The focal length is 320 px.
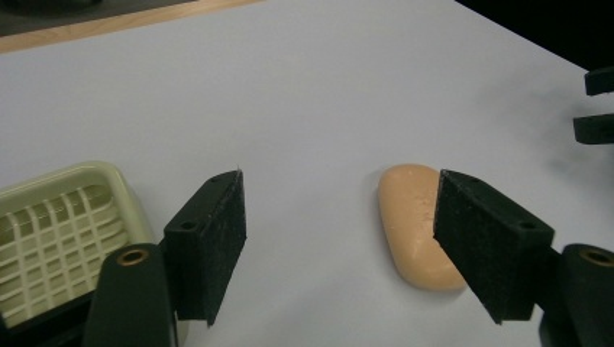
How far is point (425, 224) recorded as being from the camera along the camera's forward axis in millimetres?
194

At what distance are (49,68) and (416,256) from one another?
0.347m

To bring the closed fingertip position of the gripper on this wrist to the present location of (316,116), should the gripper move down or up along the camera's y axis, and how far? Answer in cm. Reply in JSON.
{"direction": "up", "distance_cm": 5.9}

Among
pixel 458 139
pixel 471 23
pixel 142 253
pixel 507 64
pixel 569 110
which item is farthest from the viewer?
pixel 471 23

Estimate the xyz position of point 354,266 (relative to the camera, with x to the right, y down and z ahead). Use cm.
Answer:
(3.0, 5.9, 19.8)

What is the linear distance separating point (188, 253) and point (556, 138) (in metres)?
0.352

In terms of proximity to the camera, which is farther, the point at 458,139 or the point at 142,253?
the point at 458,139

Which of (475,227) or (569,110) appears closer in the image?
(475,227)

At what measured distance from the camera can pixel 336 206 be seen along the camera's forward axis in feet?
0.738

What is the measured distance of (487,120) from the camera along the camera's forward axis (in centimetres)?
30.2

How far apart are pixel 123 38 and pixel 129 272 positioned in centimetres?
34.6

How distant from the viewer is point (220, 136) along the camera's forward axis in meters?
0.254

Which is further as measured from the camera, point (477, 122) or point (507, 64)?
point (507, 64)

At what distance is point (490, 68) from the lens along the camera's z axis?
0.362 meters

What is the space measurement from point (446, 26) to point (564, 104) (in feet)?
0.564

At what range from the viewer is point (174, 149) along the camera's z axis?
9.51 inches

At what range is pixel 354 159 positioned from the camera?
0.254 m

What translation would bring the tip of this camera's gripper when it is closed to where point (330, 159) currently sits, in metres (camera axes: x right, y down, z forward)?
(0.009, -0.019, 0.138)

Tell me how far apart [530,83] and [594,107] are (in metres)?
0.066

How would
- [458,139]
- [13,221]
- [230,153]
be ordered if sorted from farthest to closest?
[458,139] > [230,153] > [13,221]

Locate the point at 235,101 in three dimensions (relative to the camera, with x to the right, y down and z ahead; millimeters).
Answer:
(-64, -65, 282)

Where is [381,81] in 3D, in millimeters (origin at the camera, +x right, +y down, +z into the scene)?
(76, -95, 323)

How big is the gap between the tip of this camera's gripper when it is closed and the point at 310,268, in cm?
9.7

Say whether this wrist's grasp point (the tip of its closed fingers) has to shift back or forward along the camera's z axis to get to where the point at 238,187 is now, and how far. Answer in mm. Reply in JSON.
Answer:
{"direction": "back", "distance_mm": 21}

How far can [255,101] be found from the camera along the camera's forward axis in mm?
284

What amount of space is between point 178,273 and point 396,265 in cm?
15.2

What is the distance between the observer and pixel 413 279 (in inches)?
7.24
